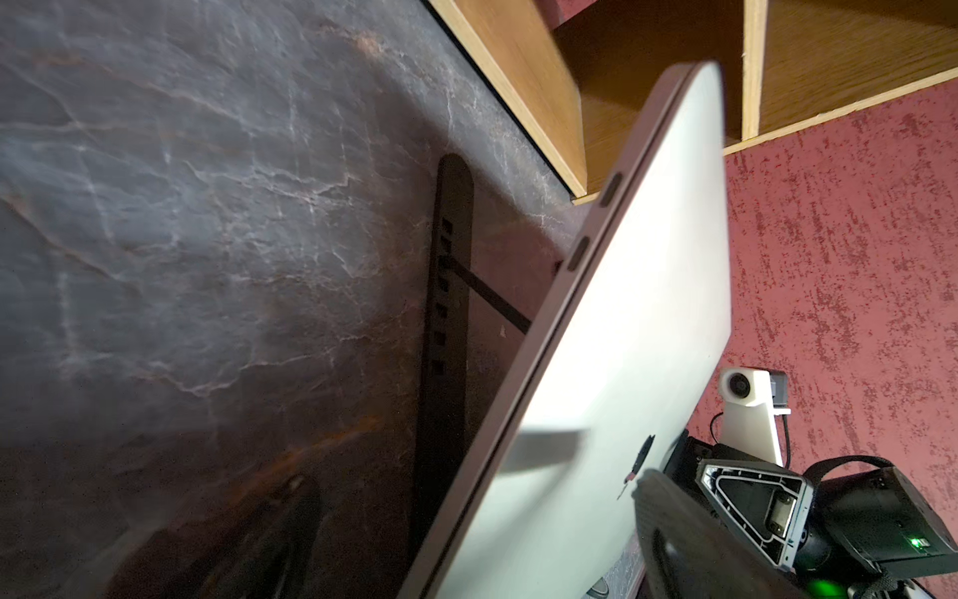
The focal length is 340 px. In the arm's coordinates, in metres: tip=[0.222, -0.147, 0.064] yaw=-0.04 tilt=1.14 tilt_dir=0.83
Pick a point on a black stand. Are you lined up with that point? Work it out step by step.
Black stand: pixel (440, 421)
Where the gripper would land if lowered straight down: (476, 487)
Gap right in the image ~ 0.044 m, after correcting for the viewing angle (in raw pixels, the point is left of the landing spot)
Gap up in the image ~ 0.014 m
Image right, in the arm's axes = (cos(yaw), sin(yaw)) = (cos(-0.04), sin(-0.04)) = (0.999, -0.040)
Image up, in the arm's axes = (-sin(yaw), cos(yaw)) = (0.040, 0.999)
Move = gap right * image right + gap up * image up = 0.044 * (0.999, -0.040) + 0.014 * (0.040, 0.999) = (0.045, 0.012) m
Target = tip + move = (0.222, -0.147) + (0.045, 0.012) = (0.267, -0.135) m
Length of the move = sqrt(0.045**2 + 0.012**2) = 0.047 m
Lined up (within 0.02 m)? 0.047 >= 0.02, so no
